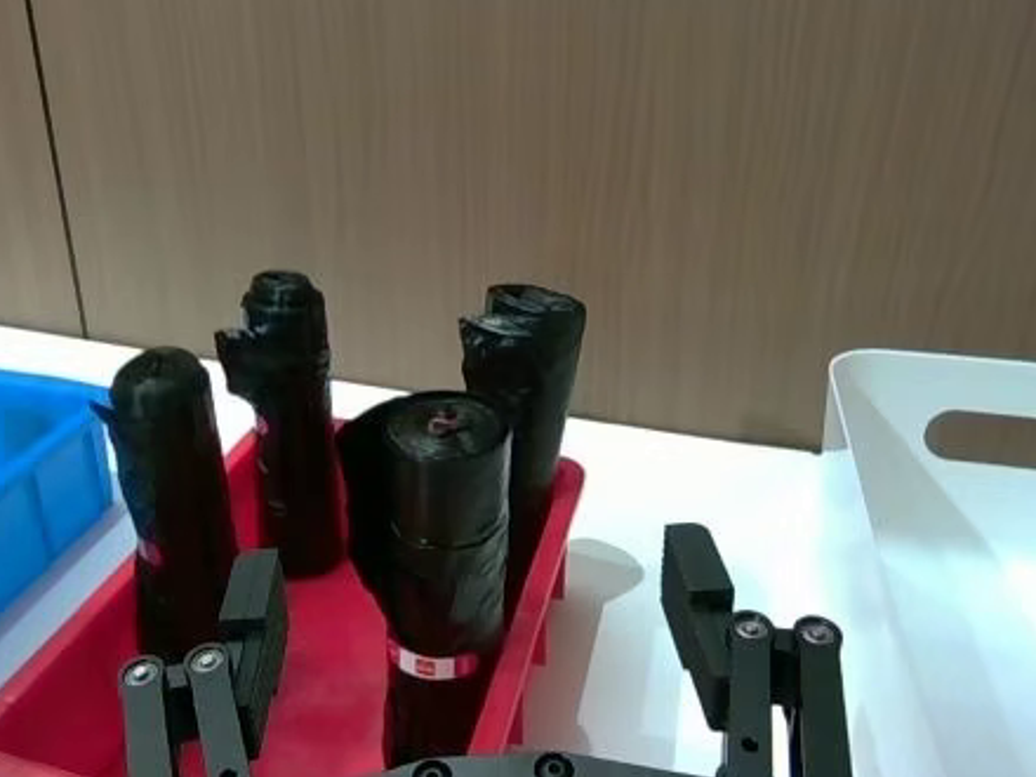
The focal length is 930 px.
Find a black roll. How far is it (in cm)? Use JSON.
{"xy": [161, 420], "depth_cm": 33.9}
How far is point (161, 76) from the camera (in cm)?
64.4
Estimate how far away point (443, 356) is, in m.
0.655
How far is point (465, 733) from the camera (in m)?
0.344
